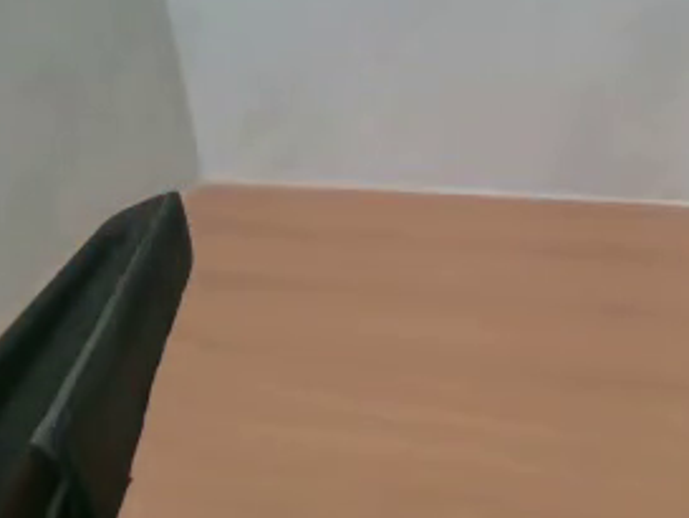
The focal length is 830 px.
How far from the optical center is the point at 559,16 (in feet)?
2.687

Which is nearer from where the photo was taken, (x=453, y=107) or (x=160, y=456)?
(x=160, y=456)

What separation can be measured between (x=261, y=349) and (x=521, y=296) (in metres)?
0.237

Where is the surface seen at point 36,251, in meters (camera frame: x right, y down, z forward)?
(-0.289, -0.007, 0.816)

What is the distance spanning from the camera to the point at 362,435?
0.596 metres

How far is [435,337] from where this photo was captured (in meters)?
0.697

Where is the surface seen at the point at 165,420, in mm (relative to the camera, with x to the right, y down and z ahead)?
(-133, 122, 640)

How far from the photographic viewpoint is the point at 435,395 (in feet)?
2.057

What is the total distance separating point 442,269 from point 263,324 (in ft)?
0.598

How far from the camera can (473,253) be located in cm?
81.8

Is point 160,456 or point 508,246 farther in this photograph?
point 508,246

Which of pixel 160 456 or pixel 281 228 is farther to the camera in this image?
pixel 281 228

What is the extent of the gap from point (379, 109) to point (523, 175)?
7.11 inches

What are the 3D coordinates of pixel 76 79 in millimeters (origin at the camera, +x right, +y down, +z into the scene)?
(-261, -178, 844)

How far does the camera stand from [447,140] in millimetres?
928

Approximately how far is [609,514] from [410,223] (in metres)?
0.458

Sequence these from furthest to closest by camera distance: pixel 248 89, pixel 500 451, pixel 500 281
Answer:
1. pixel 248 89
2. pixel 500 281
3. pixel 500 451

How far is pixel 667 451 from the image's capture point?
538 millimetres

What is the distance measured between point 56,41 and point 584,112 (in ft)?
1.753

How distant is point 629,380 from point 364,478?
0.720 feet

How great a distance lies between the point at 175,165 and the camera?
1020 millimetres

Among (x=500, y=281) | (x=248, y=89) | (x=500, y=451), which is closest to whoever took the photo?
(x=500, y=451)

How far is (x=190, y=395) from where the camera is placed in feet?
2.175
